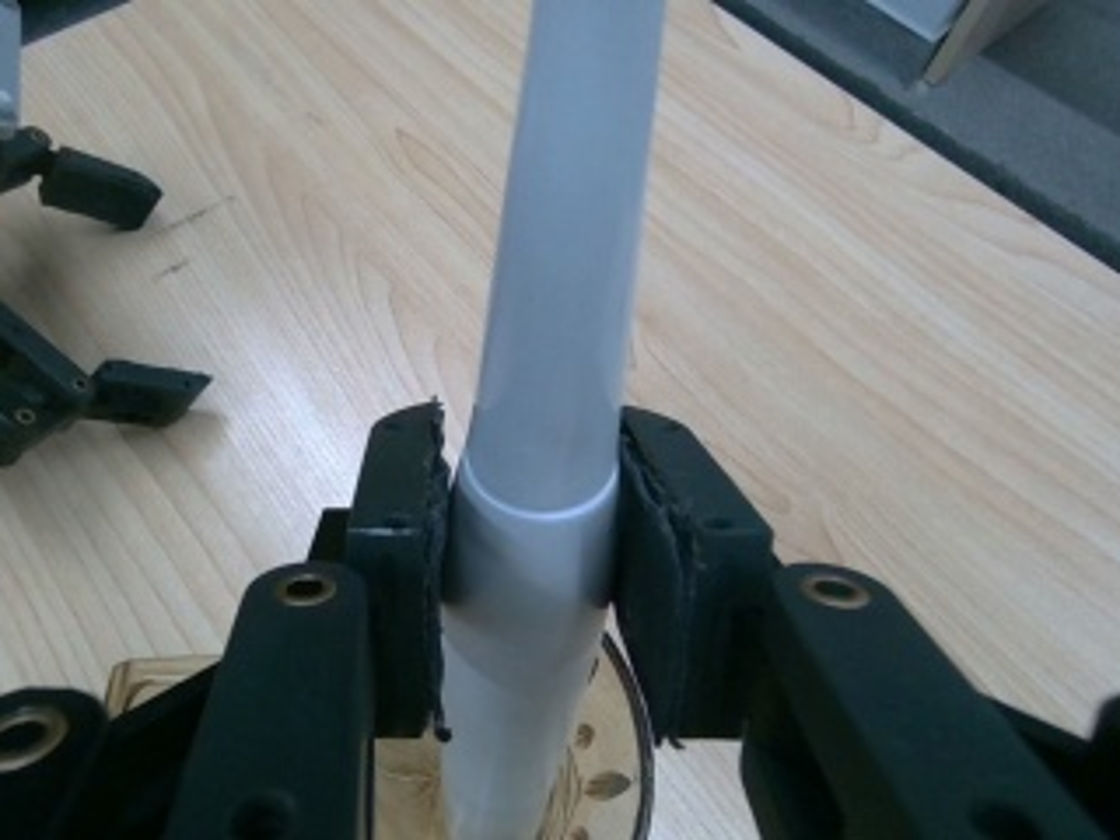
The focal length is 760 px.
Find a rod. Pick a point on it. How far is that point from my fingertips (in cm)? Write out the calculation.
Where the fingertips would meet: at (517, 463), depth ≈ 11.2 cm
Rod: at (572, 264), depth ≈ 7.6 cm
Ahead = object depth - fingertip depth = 7.6 - 11.2 = -3.6 cm
Right of the fingertips ≈ 0.3 cm
Down from the fingertips ≈ -2.2 cm
Distance = sqrt(ahead^2 + right^2 + down^2) = sqrt((-3.6)^2 + 0.3^2 + (-2.2)^2) = 4.2 cm
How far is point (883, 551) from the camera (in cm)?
25.3
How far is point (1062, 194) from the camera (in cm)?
111.0
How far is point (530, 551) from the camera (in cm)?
8.8
